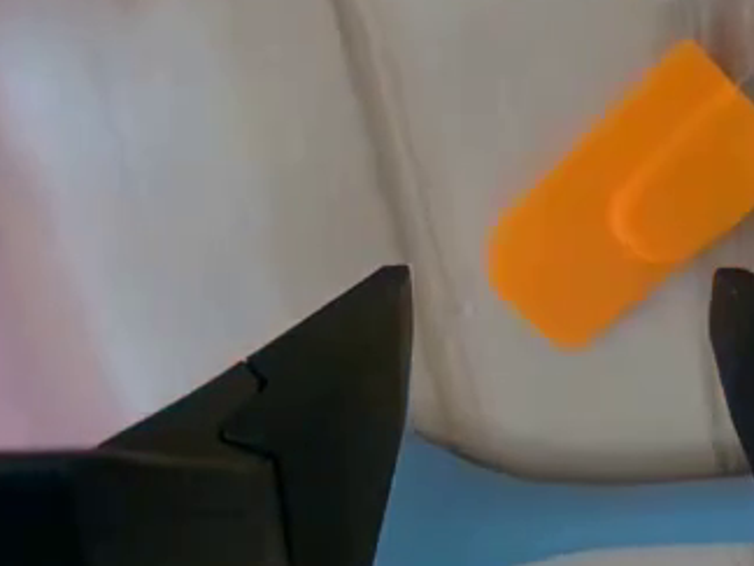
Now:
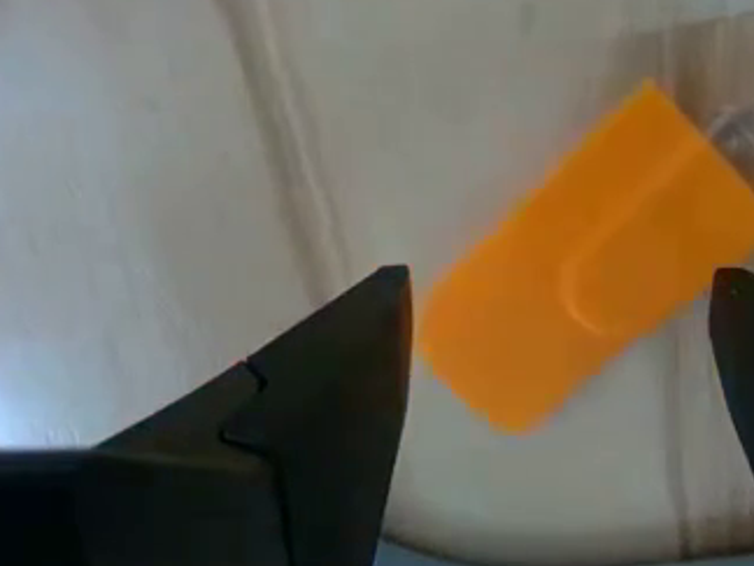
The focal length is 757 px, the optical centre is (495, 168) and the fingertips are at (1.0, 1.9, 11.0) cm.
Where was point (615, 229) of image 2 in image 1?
[659, 166]
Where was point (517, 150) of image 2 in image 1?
[575, 100]
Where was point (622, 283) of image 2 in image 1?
[666, 214]
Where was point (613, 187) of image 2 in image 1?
[657, 130]
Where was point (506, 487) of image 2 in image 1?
[559, 403]
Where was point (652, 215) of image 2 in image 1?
[692, 154]
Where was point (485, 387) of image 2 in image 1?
[545, 307]
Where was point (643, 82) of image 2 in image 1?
[682, 40]
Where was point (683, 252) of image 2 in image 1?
[720, 187]
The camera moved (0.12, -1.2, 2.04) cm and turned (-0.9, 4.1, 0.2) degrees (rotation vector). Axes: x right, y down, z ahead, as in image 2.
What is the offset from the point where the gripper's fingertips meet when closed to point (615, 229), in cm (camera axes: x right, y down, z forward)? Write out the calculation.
In image 1: (659, 166)
Lens distortion: small
With the camera's turn undone = (659, 166) rotated by (0.9, -4.1, -0.2) degrees = (603, 154)
Disparity in y = 154 - 229 = -75 px
Pixels from centre = 154 - 168 = -14 px
Depth = (focal length * move down - pixels from centre * move ahead) / disparity = (757 * (-1.2) - (-14) * 2.04) / (-75) = (-908.4 - (-28.56)) / (-75) = -879.84 / (-75) = 11.7 cm
Right of the camera = (x - centre x) * depth / focal length = (615 - 495) * 11.7 / 757 = 1.9 cm
Down from the camera = (y - centre y) * depth / focal length = (229 - 168) * 11.7 / 757 = 0.9 cm
From the fingertips = (right, down, depth) - fingertips = (1.9, 0.9, 11.7) - (1.0, 1.9, 11.0) = (0.9, -1.0, 0.7) cm
Would the fingertips close on that exact spot? maybe
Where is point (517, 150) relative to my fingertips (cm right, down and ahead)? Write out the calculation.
In image 1: (575, 100)
Lens distortion: small
With the camera's turn undone = (575, 100) rotated by (0.9, -4.1, -0.2) degrees = (520, 88)
Disparity in y = 88 - 150 = -62 px
Pixels from centre = 88 - 168 = -80 px
Depth = (focal length * move down - pixels from centre * move ahead) / disparity = (757 * (-1.2) - (-80) * 2.04) / (-62) = (-908.4 - (-163.2)) / (-62) = -745.2 / (-62) = 12.0 cm
Right of the camera = (x - centre x) * depth / focal length = (517 - 495) * 12.0 / 757 = 0.3 cm
Down from the camera = (y - centre y) * depth / focal length = (150 - 168) * 12.0 / 757 = -0.3 cm
From the fingertips = (right, down, depth) - fingertips = (0.3, -0.3, 12.0) - (1.0, 1.9, 11.0) = (-0.7, -2.2, 1.0) cm
Would the fingertips close on that exact spot? no
